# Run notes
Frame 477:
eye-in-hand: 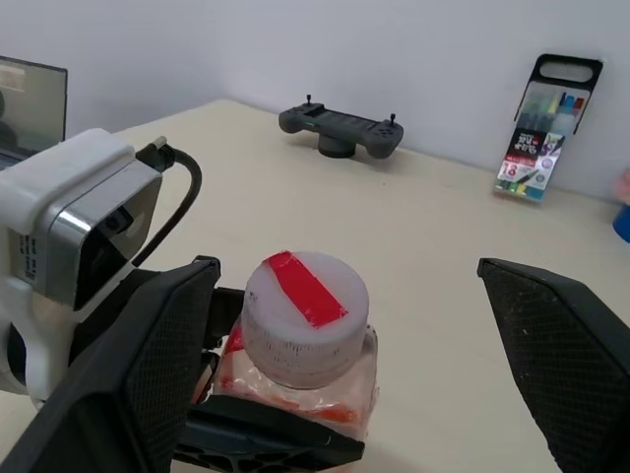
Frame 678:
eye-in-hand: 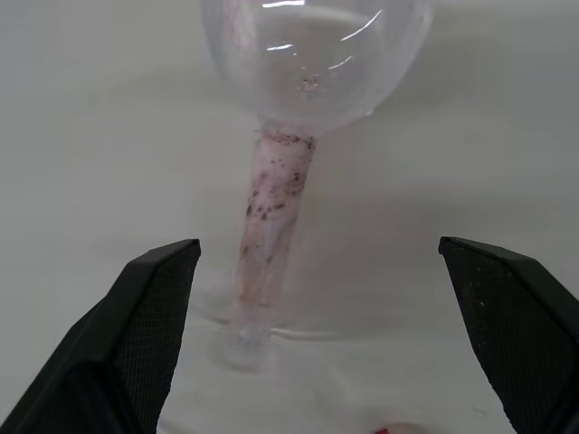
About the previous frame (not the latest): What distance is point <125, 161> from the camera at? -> 0.133 m
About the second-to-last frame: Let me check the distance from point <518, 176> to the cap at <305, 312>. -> 0.561 m
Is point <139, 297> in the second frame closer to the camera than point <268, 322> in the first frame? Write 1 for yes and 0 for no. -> 1
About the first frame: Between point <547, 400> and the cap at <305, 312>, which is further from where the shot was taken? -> the cap at <305, 312>
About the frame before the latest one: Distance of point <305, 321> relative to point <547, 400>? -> 0.058 m
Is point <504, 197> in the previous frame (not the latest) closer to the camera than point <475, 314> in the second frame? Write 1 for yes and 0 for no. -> 0
